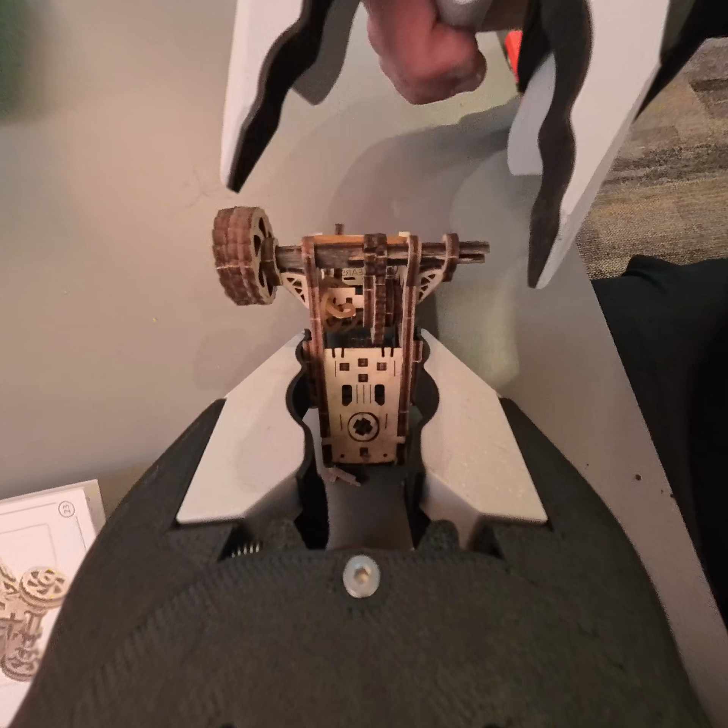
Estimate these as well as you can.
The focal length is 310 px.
what is distance of the point at column 563, row 131 to the camera
(Unit: millimeters)
89
Work out how far the point at column 647, row 340 is from the point at column 292, row 167. (Unit: millimeters)
242
distance the point at column 395, row 175 and the point at column 105, row 354
(Unit: millimeters)
198
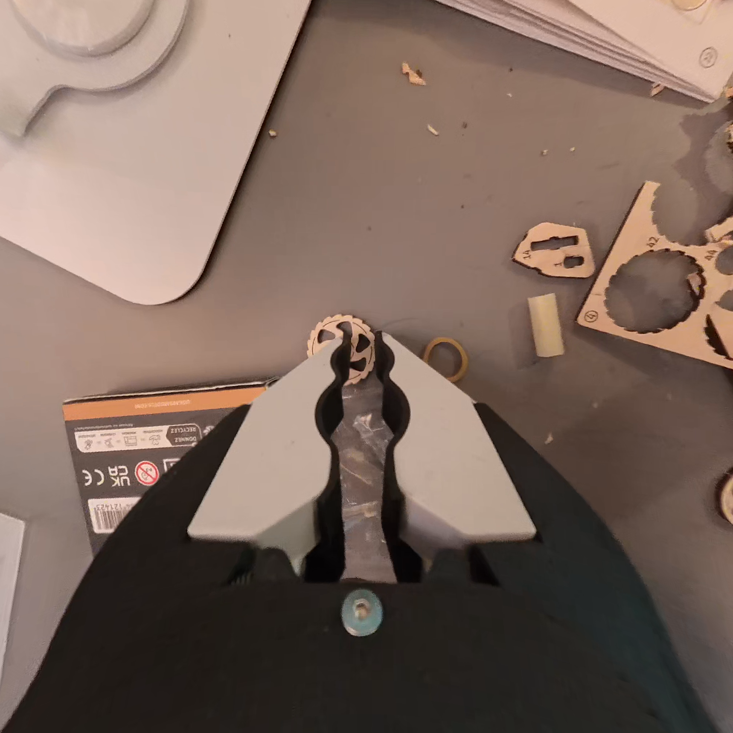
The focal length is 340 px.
what is distance of the point at column 126, row 67 to the camera
(Unit: millimeters)
142
Work out how far the point at column 621, row 537 is from the point at column 728, row 7. (Unit: millimeters)
211
distance the point at column 126, row 67 and the point at column 207, row 473
(Unit: millimeters)
171
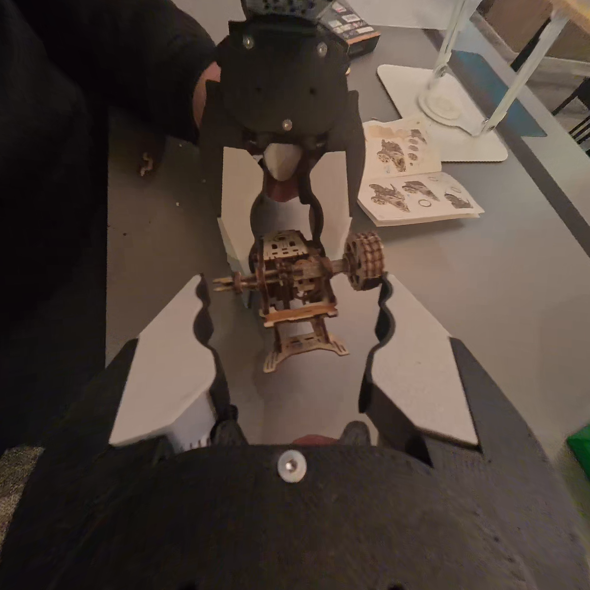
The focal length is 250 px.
what is distance of the point at column 45, row 389 to the camera
(Unit: millimeters)
201
Work out how far the point at column 34, row 188 is from the point at column 45, row 389. (Unit: millimeters)
155
distance the point at column 88, row 389 and the point at column 13, row 419
(Unit: millimeters)
230
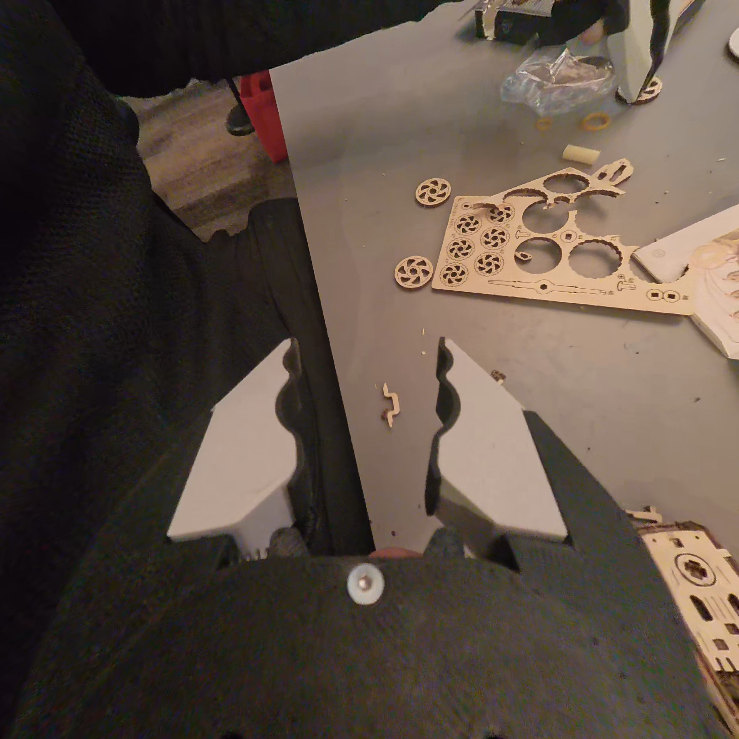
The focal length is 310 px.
what is distance of the point at column 254, row 90 to the camera
(Unit: millimeters)
1215
Work out how far the point at column 40, row 477 is from the point at column 716, row 557. (Unit: millimeters)
296
distance the point at column 569, row 341 and the point at column 186, row 566
(Unit: millimeters)
238
